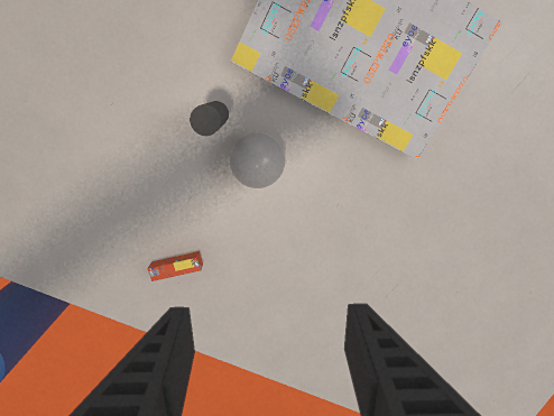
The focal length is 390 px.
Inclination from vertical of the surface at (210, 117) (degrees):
90 deg
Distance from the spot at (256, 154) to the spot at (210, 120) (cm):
6 cm
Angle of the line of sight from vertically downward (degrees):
18 deg
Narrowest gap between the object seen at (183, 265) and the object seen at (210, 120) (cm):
14 cm
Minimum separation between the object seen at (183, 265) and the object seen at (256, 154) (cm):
10 cm
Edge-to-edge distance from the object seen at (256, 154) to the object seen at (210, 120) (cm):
2 cm
